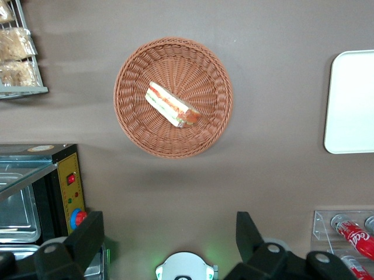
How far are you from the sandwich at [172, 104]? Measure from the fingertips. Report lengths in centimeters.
Approximately 38cm.

